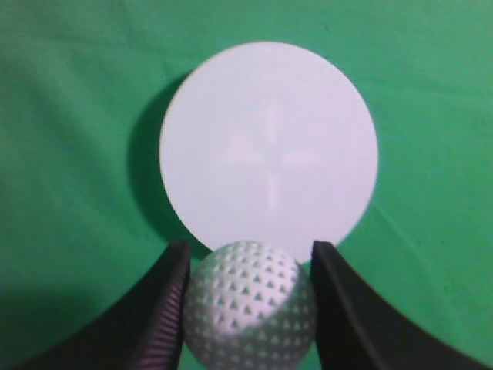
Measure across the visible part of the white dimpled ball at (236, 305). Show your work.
Actual size ≈ 3.4 cm
Edges: (184, 305), (315, 305)
Size in the image = 315 - 184 = 131 px
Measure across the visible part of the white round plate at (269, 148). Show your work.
Actual size ≈ 12.1 cm
Edges: (161, 133), (376, 164)
Size in the image = sqrt((376 - 161)^2 + (164 - 133)^2) = 217 px
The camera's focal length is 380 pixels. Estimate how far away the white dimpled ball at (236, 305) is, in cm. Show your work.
Distance from the camera = focal length * actual size / size in the image = 380 * 3.4 / 131 = 9.9 cm
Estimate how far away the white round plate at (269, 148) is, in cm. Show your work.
Distance from the camera = focal length * actual size / size in the image = 380 * 12.1 / 217 = 21.2 cm
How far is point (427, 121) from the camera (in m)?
0.215
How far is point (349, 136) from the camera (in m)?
0.213
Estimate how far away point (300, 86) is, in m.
0.211
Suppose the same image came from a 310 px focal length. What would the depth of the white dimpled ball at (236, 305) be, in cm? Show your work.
Distance from the camera = focal length * actual size / size in the image = 310 * 3.4 / 131 = 8.0 cm
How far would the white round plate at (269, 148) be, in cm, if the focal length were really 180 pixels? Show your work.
Distance from the camera = focal length * actual size / size in the image = 180 * 12.1 / 217 = 10.0 cm
